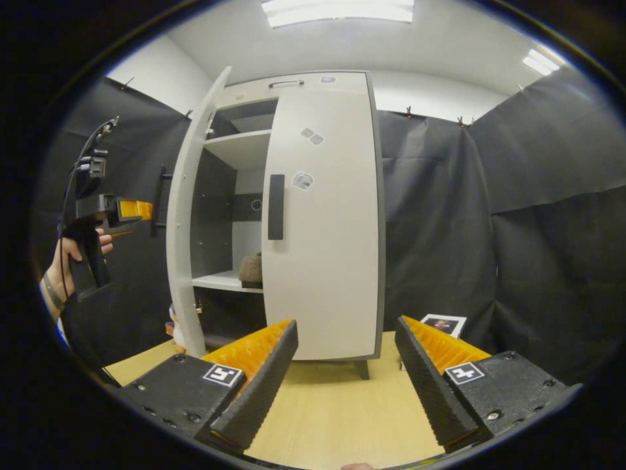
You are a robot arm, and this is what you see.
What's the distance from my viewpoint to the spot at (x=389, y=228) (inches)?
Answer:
38.6 inches
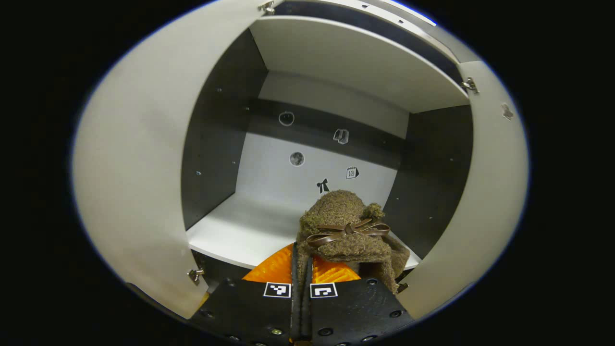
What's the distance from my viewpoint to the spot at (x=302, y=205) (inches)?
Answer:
17.4 inches
